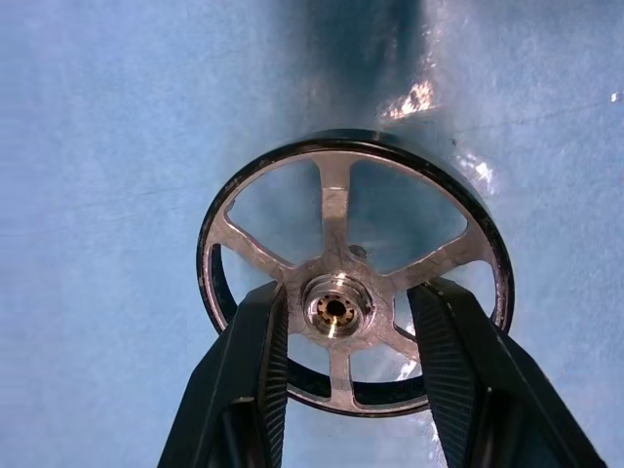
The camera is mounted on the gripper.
Which is the closer of the two, the spoked rotor at (335,210) or point (604,320)? Answer: spoked rotor at (335,210)
Point (409,293) and point (521,181): which one is nearer to the camera? Answer: point (409,293)
Based on this photo, what's the distance between point (521,181) and the spoked rotor at (335,210), in millimeters? Just the number. Answer: 75
Is the distance from the camera to point (169,284) smaller than the distance from the camera to point (537,388)? True or false? Answer: false
Between point (537,388) and point (169,284), how far is it, in millimeters? Just the number. Answer: 150
